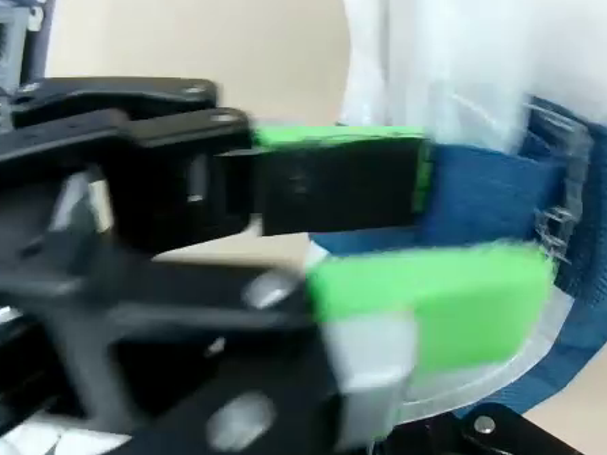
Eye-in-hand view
The point at (219,19) lies at roughly 42.8 centimeters from the camera.
The distance from the camera to the point at (566,439) is 30.7 centimeters.
In this image, the depth of the point at (150,27) is roughly 48.4 centimeters.
The picture puts the point at (470,446) at a depth of 9.1 centimeters.
